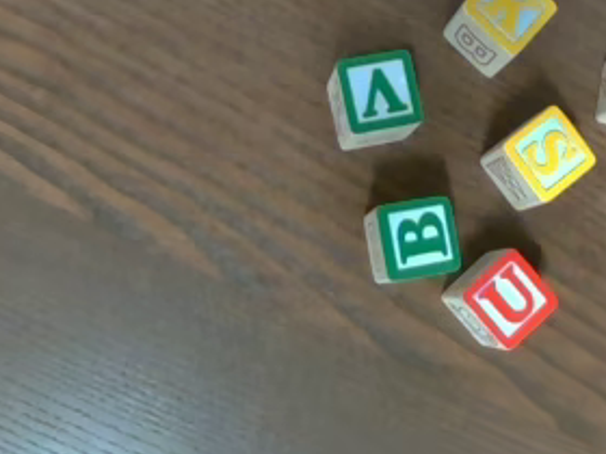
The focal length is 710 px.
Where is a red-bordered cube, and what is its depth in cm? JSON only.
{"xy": [498, 299], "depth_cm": 28.0}
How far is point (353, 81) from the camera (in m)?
0.276
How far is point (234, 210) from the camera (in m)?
0.298
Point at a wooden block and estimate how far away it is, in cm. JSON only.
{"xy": [503, 14], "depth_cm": 28.5}
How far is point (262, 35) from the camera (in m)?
0.303
